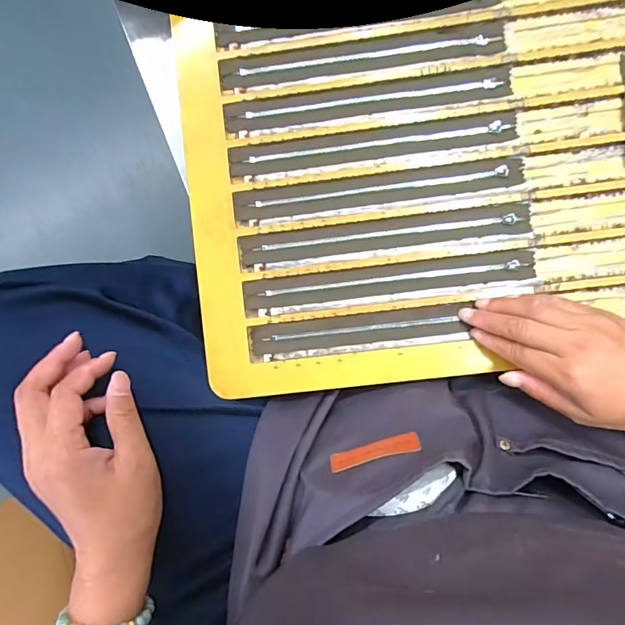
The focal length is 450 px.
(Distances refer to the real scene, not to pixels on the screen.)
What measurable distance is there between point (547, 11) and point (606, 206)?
0.599ft

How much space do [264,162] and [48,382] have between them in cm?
25.5

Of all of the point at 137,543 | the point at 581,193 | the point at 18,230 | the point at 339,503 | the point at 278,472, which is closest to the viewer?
the point at 137,543

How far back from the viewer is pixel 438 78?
409mm

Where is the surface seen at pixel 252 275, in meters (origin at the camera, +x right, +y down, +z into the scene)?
(-0.055, -0.033, 0.413)

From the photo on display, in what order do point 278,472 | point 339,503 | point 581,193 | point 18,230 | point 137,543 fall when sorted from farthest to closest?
point 18,230 → point 581,193 → point 278,472 → point 339,503 → point 137,543

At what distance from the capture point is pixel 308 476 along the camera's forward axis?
34.9 centimetres

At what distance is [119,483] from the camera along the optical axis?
0.918 feet

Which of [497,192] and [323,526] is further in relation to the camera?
[497,192]

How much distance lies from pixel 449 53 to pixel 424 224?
0.160 meters

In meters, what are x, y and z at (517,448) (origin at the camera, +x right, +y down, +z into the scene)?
(0.157, 0.104, 0.348)

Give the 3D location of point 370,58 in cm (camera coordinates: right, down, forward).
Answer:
(5.3, -23.4, 41.8)

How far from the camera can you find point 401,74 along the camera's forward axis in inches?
16.20

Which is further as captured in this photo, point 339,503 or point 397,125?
point 397,125

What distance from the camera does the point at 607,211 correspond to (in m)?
0.398

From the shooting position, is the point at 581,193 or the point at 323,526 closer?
the point at 323,526

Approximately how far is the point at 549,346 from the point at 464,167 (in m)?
0.172

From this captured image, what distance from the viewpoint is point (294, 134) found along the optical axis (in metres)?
0.414

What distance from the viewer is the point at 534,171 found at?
0.402m

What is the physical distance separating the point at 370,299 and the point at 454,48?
9.46 inches

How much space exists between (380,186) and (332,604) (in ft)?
1.064

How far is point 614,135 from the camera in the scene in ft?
1.304

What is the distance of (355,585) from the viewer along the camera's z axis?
209mm
